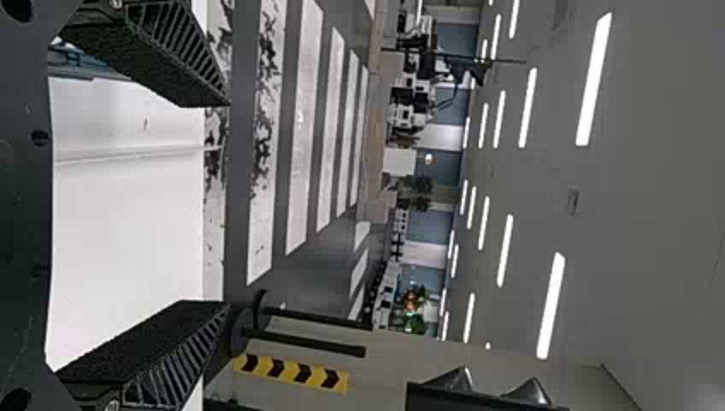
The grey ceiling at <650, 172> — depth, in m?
Around 2.593 meters
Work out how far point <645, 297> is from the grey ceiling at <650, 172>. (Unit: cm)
Around 87.1 centimeters
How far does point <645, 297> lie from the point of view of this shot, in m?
Around 2.481 meters
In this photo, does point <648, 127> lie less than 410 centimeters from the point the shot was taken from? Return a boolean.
True
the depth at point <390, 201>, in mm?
Around 8339 millimeters
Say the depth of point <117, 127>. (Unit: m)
Around 0.455 meters
